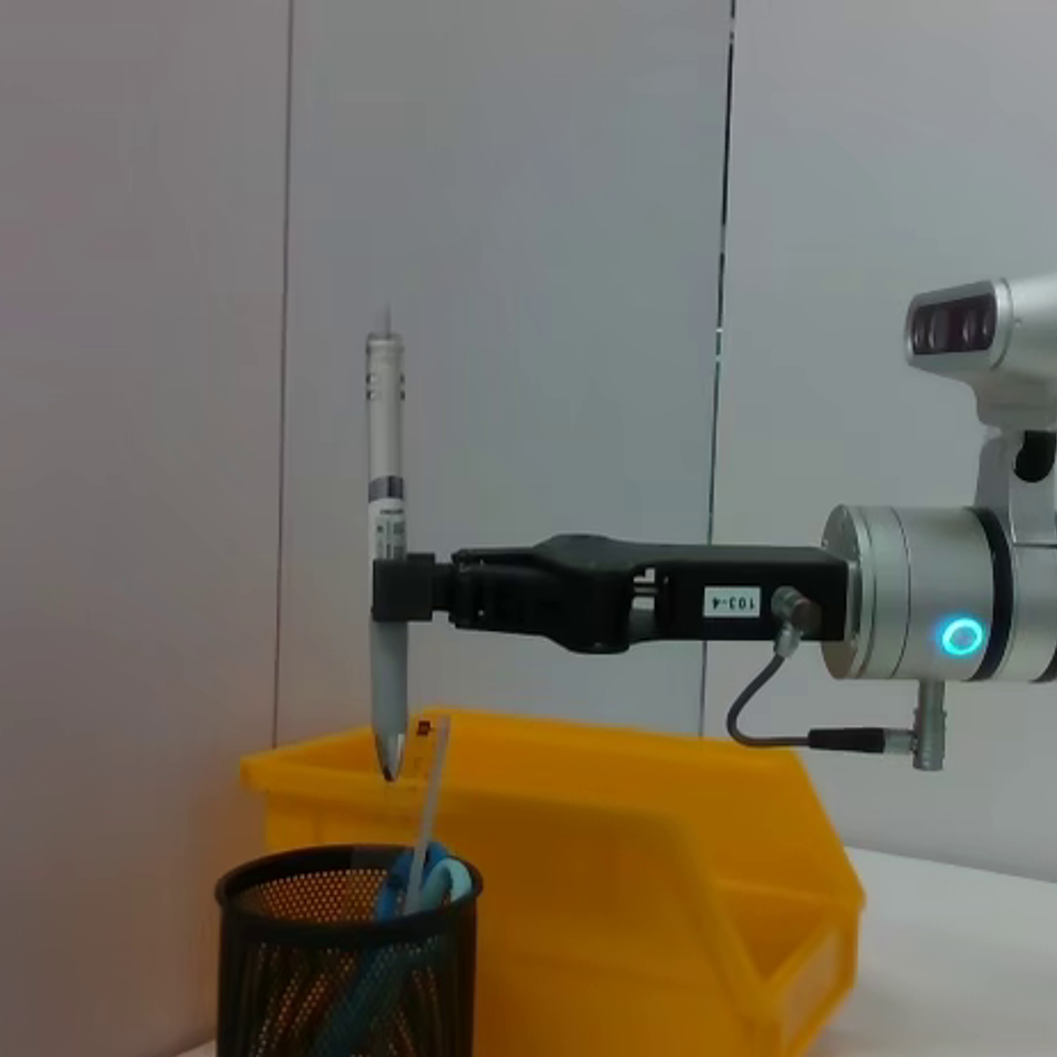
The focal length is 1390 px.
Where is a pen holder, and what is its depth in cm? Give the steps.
Location: (344, 1000)
Opposite edges: (220, 972), (472, 972)
Span in pixels = 472 - 220 = 252 px
Actual span: about 7.5 cm
Distance = focal length * actual span / span in pixels = 1390 * 7.5 / 252 = 41.4 cm
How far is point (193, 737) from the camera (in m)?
0.56
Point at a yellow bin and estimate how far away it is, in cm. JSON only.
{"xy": [669, 904], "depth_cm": 48.3}
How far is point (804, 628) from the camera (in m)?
0.47
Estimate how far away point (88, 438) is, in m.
0.51
